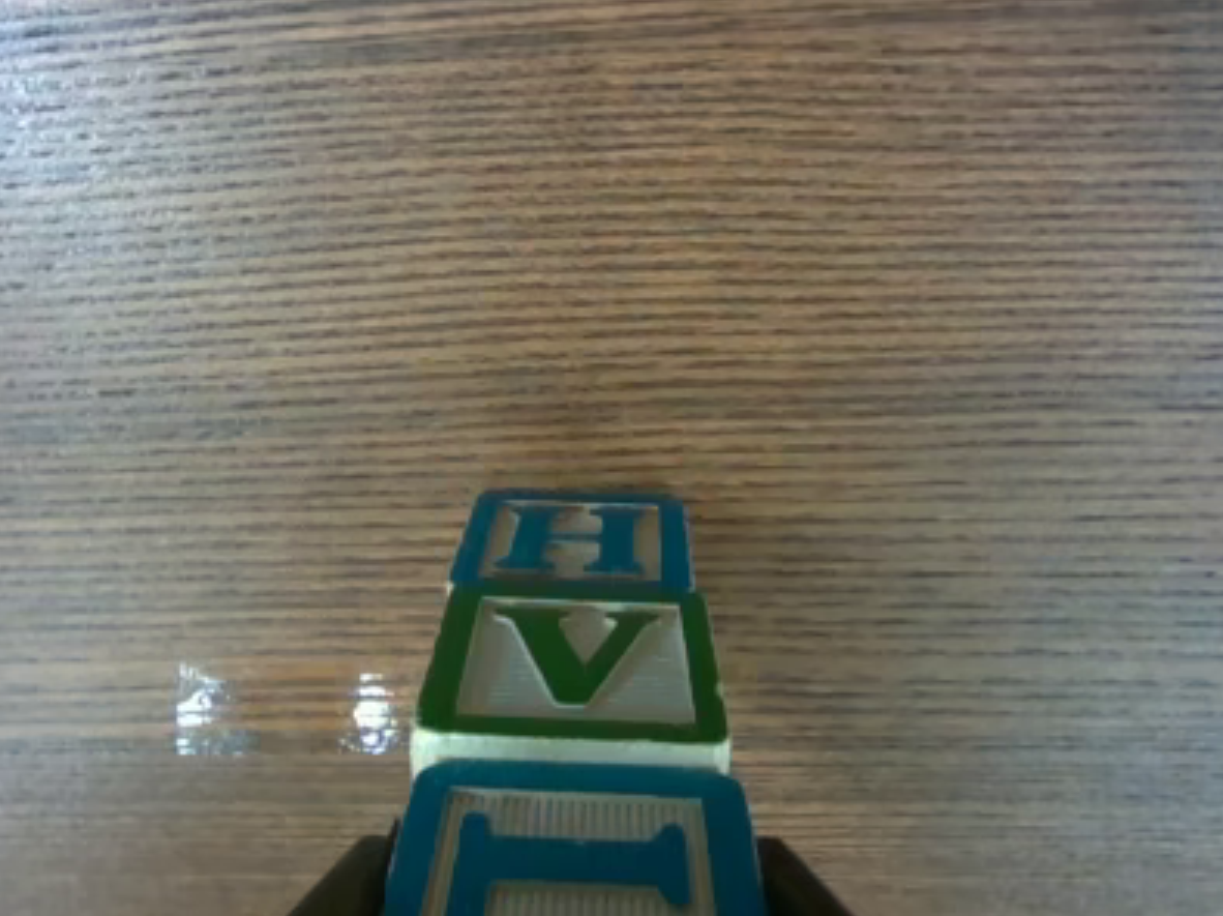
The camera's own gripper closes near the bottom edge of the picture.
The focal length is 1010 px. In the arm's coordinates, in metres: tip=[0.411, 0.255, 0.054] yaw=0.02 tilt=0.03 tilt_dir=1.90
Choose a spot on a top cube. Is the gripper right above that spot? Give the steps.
Top cube: at (594, 538)
Where the gripper would land: (579, 580)
Gap right in the image ~ 0.002 m
Gap up in the image ~ 0.016 m
Image right, in the arm's axes = (cos(yaw), sin(yaw)) = (cos(0.02), sin(0.02)) = (1.000, 0.020)
Image up, in the arm's axes = (-sin(yaw), cos(yaw)) = (-0.020, 1.000)
Move = gap right * image right + gap up * image up = 0.002 * (1.000, 0.020) + 0.016 * (-0.020, 1.000) = (0.002, 0.016) m
New position = tip + move = (0.411, 0.255) + (0.002, 0.016) = (0.413, 0.271) m
Distance to move = sqrt(0.002**2 + 0.016**2) = 0.016 m
Lined up (within 0.02 m)? 0.016 < 0.02, so yes
